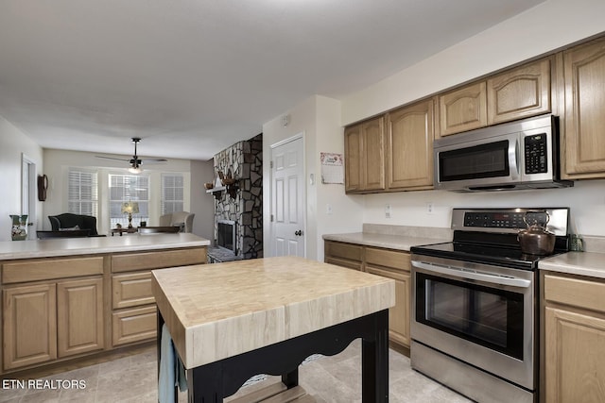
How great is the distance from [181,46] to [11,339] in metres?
2.36

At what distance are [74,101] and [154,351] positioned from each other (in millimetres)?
2975

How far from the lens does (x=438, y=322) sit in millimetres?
2061

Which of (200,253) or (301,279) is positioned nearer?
(301,279)

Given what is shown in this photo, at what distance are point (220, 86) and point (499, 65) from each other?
2.43 m

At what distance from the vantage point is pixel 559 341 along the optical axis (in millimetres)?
1525

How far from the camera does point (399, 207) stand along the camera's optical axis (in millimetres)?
3150

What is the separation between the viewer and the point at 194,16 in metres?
1.95

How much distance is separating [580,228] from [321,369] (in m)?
1.97

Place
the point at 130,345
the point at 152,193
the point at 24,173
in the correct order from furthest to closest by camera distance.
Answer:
the point at 152,193, the point at 24,173, the point at 130,345

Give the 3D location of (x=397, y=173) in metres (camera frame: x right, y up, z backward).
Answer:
(0.89, 0.26, -2.82)

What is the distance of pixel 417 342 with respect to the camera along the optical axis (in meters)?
2.20

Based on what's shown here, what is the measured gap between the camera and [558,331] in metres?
1.53

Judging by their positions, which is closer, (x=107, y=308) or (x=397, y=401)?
(x=397, y=401)

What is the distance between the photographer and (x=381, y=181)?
9.72 feet

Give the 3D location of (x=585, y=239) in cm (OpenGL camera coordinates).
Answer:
(176, -24, -188)

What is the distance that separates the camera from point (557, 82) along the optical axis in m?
1.80

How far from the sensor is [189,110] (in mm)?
3900

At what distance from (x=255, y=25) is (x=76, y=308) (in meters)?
2.37

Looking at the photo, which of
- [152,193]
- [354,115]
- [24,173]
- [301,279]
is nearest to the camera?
[301,279]

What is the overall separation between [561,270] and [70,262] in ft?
9.91

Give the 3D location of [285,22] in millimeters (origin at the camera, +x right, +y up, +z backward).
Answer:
(-117, 1198, -2012)

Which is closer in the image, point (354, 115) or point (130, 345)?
point (130, 345)
